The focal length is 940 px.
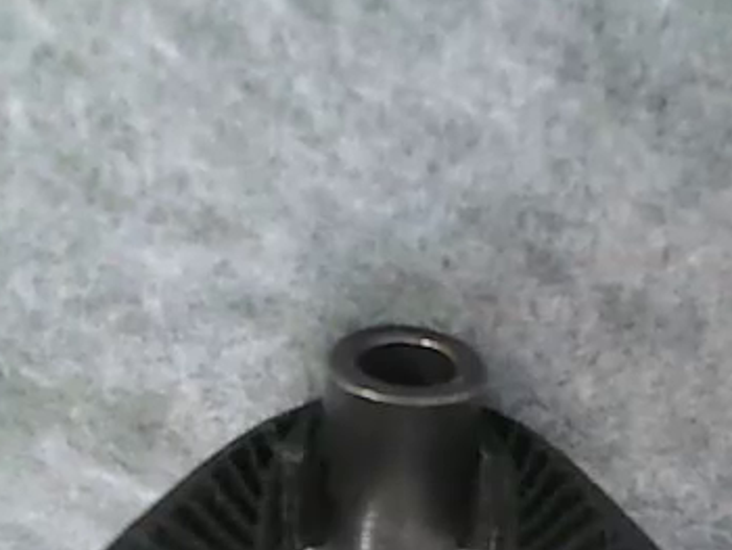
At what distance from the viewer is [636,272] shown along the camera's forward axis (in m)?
0.11

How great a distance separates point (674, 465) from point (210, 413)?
5.9 centimetres

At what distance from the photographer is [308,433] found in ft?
0.36

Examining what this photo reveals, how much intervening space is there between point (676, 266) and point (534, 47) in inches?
1.20

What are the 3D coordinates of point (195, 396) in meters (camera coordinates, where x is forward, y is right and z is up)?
(0.119, -0.021, -0.015)

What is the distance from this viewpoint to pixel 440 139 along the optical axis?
0.10 m

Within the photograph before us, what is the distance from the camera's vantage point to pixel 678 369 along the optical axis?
0.367 ft

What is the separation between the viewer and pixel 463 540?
0.11 meters

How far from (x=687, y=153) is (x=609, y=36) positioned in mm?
16

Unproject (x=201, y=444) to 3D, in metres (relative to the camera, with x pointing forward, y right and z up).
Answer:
(0.122, -0.021, -0.021)

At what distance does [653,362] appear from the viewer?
0.11 m

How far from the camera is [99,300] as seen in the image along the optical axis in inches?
4.52

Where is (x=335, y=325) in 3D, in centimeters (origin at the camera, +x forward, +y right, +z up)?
(11.4, -0.4, -0.6)

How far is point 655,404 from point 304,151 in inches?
2.07

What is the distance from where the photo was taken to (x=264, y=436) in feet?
0.37

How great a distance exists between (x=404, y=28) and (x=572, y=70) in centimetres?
1.8

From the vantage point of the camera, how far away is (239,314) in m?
0.11
